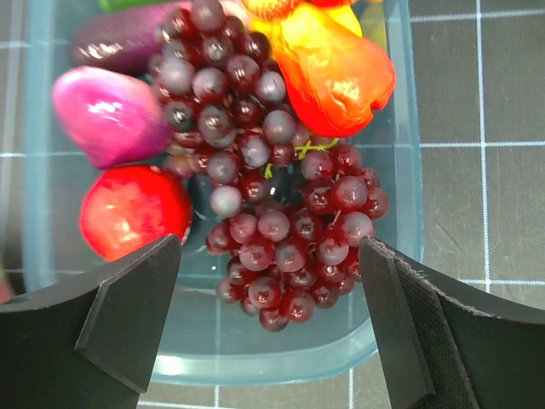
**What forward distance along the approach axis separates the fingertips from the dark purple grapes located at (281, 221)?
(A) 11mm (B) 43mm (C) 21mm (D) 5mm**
B

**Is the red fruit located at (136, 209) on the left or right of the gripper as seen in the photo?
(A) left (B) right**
A

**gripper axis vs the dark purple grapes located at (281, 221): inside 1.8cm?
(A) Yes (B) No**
B

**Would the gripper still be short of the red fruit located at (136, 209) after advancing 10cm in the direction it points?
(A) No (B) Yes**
A

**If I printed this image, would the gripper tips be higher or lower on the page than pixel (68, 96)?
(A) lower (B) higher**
A

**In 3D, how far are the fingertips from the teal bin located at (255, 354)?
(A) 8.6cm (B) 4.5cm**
A

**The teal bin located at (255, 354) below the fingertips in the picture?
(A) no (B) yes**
B

